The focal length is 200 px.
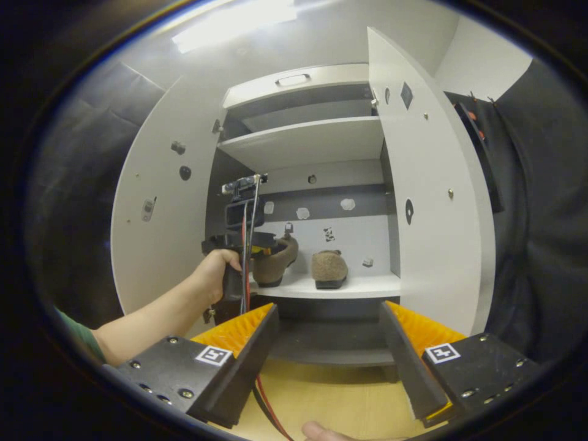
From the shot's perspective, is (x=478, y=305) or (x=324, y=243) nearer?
(x=478, y=305)

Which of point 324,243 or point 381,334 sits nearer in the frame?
point 381,334

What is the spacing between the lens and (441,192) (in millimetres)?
142

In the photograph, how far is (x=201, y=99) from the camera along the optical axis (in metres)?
0.417

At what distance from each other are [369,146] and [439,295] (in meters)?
0.541

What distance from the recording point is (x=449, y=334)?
0.067 metres

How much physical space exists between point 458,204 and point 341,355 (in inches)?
17.38

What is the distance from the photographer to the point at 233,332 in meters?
0.101

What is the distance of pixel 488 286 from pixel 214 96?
29.35 inches

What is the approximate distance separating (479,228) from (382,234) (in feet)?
1.736

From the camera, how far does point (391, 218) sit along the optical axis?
53.1cm

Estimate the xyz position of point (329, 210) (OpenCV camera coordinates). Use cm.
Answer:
(12.0, -3.9, 65.5)

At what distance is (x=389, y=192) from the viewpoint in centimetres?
51.6

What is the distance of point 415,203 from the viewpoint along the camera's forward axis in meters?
0.226

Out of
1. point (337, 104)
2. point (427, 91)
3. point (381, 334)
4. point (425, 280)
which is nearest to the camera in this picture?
point (427, 91)

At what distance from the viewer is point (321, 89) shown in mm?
468

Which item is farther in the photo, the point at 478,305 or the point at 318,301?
the point at 318,301

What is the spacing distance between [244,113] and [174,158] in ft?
1.148

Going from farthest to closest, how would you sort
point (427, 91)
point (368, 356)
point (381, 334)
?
1. point (381, 334)
2. point (368, 356)
3. point (427, 91)

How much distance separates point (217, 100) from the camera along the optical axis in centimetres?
48.7

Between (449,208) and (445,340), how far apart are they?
124mm

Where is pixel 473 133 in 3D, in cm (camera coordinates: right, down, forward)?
(80.5, -48.4, 53.5)

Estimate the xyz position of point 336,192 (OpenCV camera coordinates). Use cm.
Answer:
(14.4, -11.2, 65.8)
